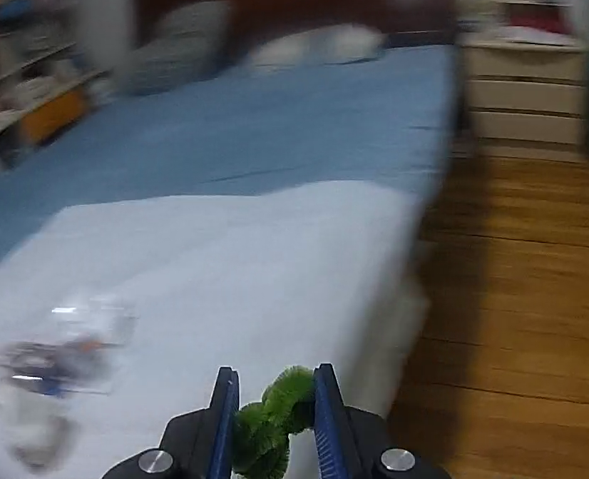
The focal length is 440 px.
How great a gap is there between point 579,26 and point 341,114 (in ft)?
4.661

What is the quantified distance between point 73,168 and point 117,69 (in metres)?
1.681

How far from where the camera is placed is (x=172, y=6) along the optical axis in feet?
7.170

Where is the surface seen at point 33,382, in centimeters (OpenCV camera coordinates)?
(-30.7, 16.4, 43.0)

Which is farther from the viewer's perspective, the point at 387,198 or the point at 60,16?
the point at 60,16

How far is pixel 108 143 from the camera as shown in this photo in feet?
4.885

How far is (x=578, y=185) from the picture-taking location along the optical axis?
145.1cm

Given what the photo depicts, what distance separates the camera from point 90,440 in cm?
36.9

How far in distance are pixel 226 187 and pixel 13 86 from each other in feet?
7.350

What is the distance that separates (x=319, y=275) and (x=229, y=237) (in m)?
0.186

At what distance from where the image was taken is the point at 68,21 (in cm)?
251.1

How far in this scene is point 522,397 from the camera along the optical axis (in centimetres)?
84.7

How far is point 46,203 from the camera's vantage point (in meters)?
1.127

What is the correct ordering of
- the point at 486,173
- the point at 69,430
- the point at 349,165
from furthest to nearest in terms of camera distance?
1. the point at 486,173
2. the point at 349,165
3. the point at 69,430

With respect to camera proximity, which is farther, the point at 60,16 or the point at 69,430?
the point at 60,16

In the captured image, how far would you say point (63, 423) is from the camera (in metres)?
0.396

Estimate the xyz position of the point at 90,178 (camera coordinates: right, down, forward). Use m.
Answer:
(-0.597, -0.187, 1.191)
